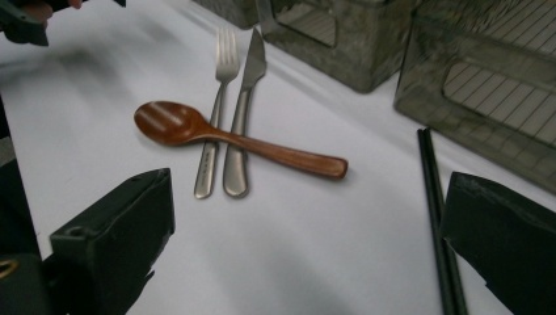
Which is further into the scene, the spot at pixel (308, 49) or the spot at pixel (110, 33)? I'd go with the spot at pixel (110, 33).
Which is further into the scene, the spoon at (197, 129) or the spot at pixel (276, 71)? I'd go with the spot at pixel (276, 71).
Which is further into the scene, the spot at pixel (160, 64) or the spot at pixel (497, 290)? I'd go with the spot at pixel (160, 64).
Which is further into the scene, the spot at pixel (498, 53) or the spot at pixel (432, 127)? I'd go with the spot at pixel (432, 127).
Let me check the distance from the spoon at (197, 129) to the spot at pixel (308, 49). I'd say 127 millimetres.
